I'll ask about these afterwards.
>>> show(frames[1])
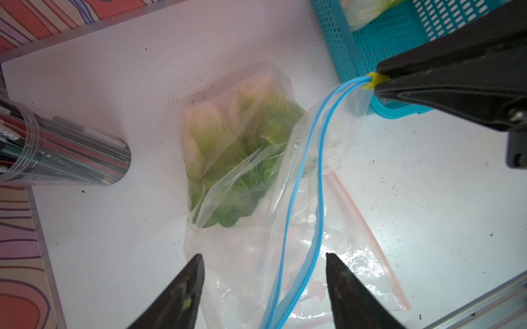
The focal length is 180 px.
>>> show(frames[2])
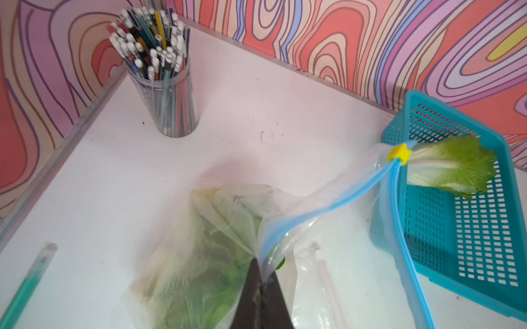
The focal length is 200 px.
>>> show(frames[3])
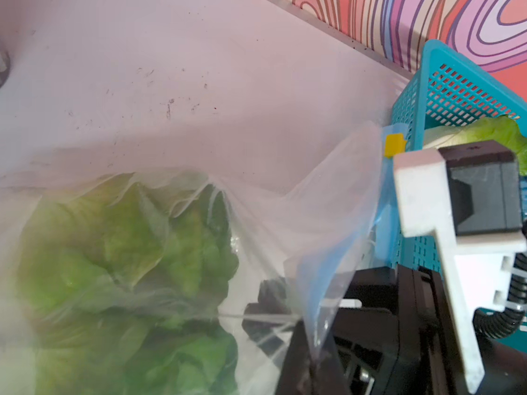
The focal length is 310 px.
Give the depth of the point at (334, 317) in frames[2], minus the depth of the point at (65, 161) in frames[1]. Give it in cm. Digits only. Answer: 11.8
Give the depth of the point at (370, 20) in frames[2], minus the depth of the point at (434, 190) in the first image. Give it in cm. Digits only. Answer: 7.2
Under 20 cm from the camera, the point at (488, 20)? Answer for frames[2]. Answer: No.
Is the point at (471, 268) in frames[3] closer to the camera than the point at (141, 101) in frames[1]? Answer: Yes.
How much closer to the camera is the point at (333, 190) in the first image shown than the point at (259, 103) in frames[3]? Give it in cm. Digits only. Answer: 5.5
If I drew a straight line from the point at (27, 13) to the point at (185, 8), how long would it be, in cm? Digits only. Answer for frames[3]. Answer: 15.3
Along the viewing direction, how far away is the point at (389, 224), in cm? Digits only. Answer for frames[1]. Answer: 33.1
